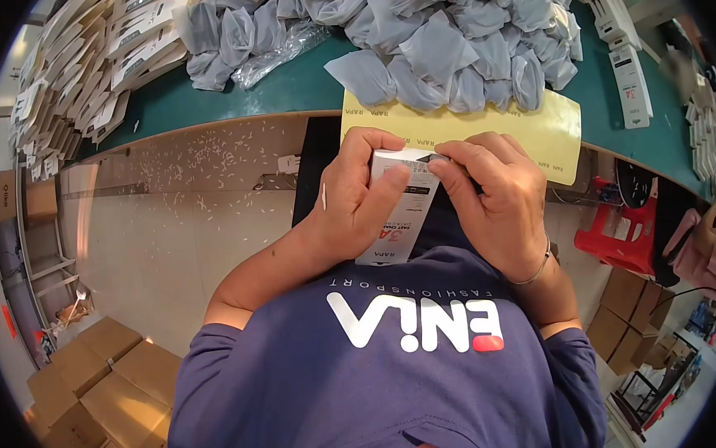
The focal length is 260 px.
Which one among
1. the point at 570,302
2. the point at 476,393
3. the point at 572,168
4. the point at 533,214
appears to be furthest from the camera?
the point at 572,168

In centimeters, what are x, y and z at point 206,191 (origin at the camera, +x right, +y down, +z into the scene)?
(-74.0, -15.5, 107.3)

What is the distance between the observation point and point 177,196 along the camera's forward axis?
1096mm

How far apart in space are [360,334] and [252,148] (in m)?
1.042

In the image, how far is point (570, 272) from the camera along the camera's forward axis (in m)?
1.030

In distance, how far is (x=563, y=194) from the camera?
946 millimetres

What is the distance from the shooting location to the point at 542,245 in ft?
0.605

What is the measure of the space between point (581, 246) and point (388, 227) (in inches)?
54.58

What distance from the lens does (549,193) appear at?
97.8 cm

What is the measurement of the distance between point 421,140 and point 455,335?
0.197 meters

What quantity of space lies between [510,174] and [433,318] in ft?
0.405

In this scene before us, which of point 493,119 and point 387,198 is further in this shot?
point 493,119

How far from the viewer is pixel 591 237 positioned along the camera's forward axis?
0.920m

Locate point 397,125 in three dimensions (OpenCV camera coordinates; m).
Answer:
(0.042, -0.106, 0.257)

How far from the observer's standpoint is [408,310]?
0.191 meters

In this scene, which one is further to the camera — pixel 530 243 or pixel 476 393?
pixel 530 243

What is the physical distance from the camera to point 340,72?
0.230 m

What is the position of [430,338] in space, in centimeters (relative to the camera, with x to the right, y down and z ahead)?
(5.5, 8.8, 17.5)

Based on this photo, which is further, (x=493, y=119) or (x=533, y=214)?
(x=493, y=119)

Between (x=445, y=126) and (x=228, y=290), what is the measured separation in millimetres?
327

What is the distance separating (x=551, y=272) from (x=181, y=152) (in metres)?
1.467

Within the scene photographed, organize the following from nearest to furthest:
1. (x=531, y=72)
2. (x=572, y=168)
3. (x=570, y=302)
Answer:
(x=531, y=72) → (x=570, y=302) → (x=572, y=168)

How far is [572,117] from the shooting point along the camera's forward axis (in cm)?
22.8
